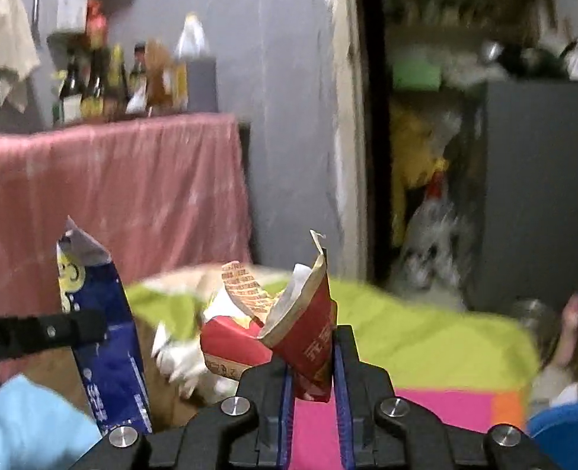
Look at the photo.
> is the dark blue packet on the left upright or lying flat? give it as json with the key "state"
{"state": "upright"}
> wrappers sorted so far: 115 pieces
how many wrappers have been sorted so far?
115 pieces have been sorted so far.
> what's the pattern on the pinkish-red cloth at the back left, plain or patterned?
mostly plain
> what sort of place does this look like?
it looks like a cluttered indoor room with cloth-covered surfaces and a doorway at the back.
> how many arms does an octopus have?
an octopus has eight arms.
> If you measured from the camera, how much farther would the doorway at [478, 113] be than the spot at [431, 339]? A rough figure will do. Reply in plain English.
Roughly 27 inches.
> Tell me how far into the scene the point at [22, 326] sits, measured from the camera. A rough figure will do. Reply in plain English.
Roughly 5 inches.
